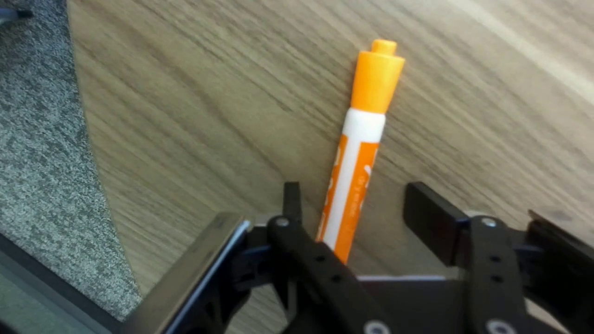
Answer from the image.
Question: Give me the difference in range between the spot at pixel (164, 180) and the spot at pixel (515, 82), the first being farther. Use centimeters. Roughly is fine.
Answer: About 4 cm

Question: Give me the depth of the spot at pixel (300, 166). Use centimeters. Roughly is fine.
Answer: About 17 cm

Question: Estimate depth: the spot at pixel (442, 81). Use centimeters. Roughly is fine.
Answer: About 15 cm

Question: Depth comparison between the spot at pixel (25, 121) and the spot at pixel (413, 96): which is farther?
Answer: The spot at pixel (25, 121)

